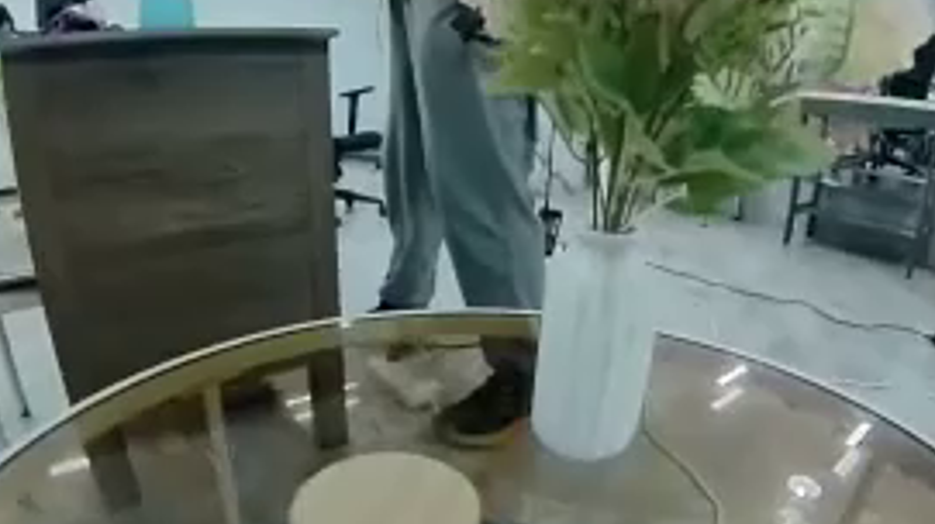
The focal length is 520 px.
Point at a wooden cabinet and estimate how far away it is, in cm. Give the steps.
Position in the image: (184, 208)
Edges: (26, 218), (333, 204)
Size in the image = sqrt((333 - 26)^2 + (218 - 204)^2) = 307 px
Actual size ≈ 45.1 cm
Depth = focal length * actual size / size in the image = 520 * 45.1 / 307 = 76.4 cm
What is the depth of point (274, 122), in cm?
74.9
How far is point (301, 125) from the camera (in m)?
0.771
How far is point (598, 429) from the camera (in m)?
0.259
